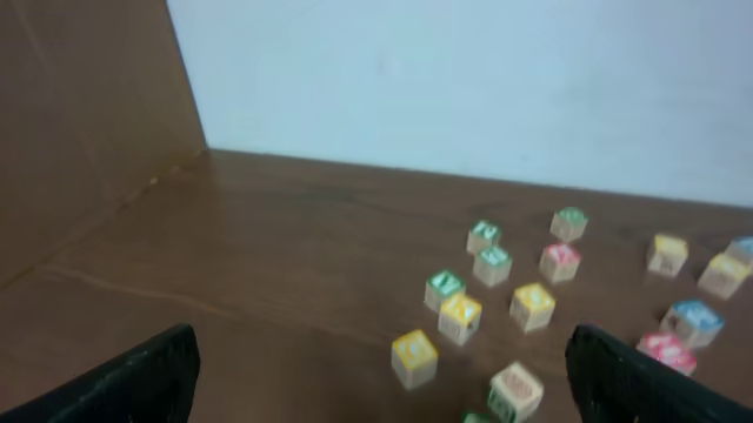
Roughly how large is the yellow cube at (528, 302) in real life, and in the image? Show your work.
Physical size ~ 4.4 cm
Edge pixels: (518, 289), (546, 325)
Size in the image = sqrt((546 - 518)**2 + (325 - 289)**2) = 46 px
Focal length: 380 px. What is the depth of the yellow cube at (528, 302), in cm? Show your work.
Distance from the camera = focal length * physical size / size in the image = 380 * 4.4 / 46 = 36.3 cm
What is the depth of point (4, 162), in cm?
42.6
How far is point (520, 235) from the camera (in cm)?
50.2
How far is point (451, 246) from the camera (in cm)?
48.6
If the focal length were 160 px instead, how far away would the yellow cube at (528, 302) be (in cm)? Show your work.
Distance from the camera = focal length * physical size / size in the image = 160 * 4.4 / 46 = 15.3 cm
